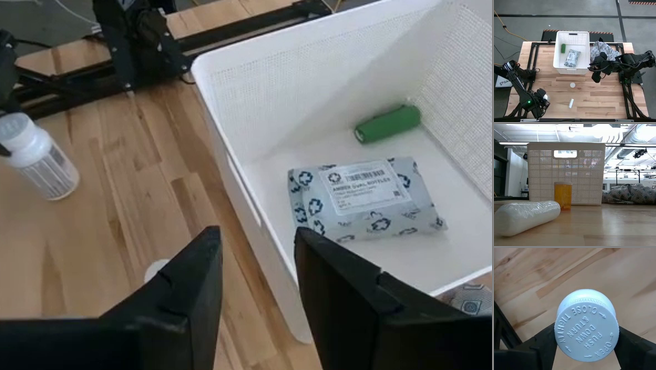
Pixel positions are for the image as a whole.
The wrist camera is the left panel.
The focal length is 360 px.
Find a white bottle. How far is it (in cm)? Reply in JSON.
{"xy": [40, 160], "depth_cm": 47.5}
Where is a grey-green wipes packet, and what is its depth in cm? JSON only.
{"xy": [364, 198], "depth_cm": 46.9}
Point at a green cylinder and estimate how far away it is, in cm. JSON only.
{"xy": [387, 122], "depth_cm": 56.1}
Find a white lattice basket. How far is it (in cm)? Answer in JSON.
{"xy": [334, 78], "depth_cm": 47.8}
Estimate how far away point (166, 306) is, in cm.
6.1
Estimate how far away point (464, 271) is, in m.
0.453
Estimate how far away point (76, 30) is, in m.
2.044
